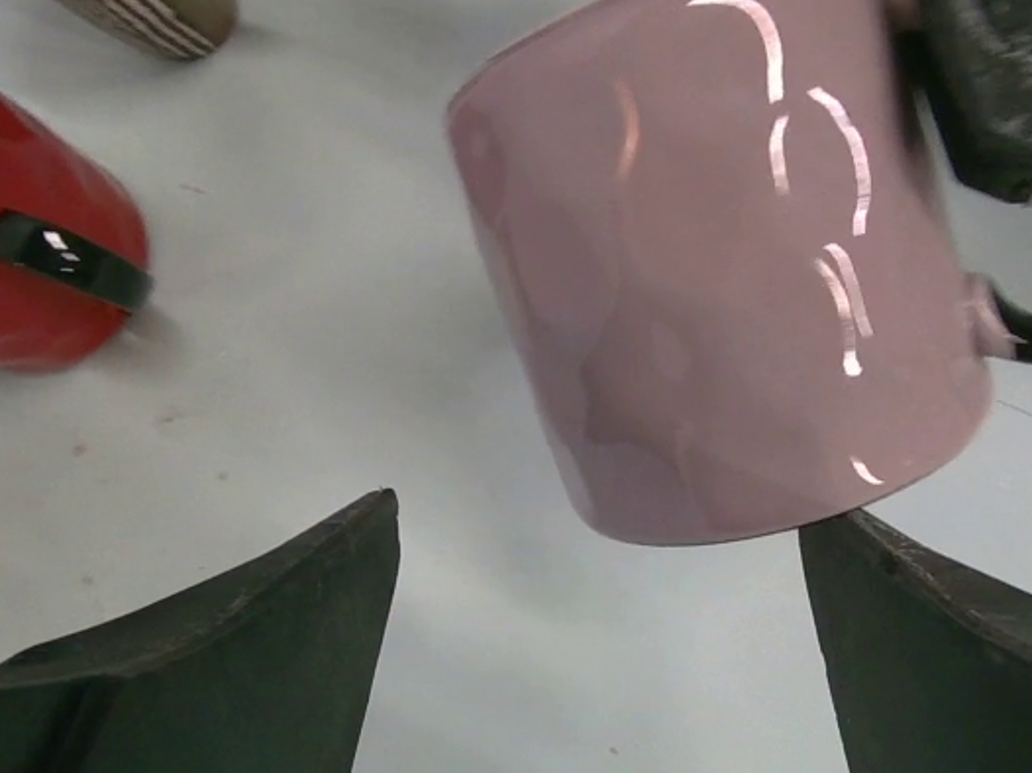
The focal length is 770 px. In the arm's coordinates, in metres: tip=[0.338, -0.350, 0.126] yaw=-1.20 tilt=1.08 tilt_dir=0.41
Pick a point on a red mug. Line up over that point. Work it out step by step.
Red mug: at (59, 228)
Where the gripper would land: (599, 511)
Gap right in the picture ≈ -0.155 m
Gap up in the picture ≈ 0.084 m
Picture right, in the arm's axes = (cos(yaw), sin(yaw)) = (cos(-1.20), sin(-1.20)) = (0.362, -0.932)
Picture up, in the arm's axes = (-sin(yaw), cos(yaw)) = (0.932, 0.362)
Move = gap right × picture right + gap up × picture up = -0.155 × (0.362, -0.932) + 0.084 × (0.932, 0.362) = (0.022, 0.175) m
Goal = tip + move = (0.338, -0.350) + (0.022, 0.175) = (0.360, -0.175) m
Distance to move = √(0.022² + 0.175²) = 0.176 m
Lined up to begin with (within 0.02 m)? 0.176 ≥ 0.02, so no
